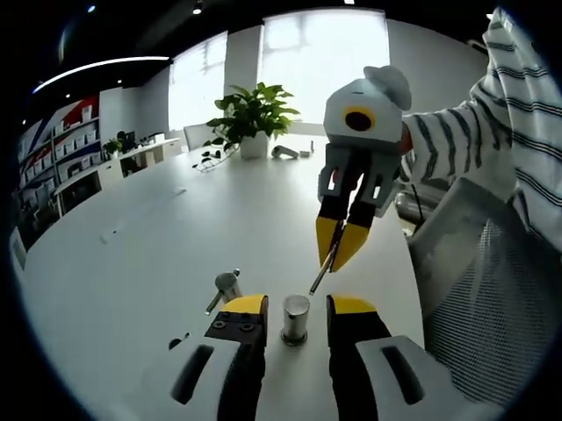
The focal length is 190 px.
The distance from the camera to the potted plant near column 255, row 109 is 70.0 cm.
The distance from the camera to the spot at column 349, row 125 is 14.5 cm.
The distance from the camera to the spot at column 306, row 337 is 15.5 cm.
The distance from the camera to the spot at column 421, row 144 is 18.8 cm.
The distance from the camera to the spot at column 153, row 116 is 314.2 cm.
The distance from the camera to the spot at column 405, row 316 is 16.6 cm.
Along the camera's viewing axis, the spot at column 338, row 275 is 23.3 cm out.
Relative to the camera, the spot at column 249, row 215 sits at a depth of 36.7 cm.
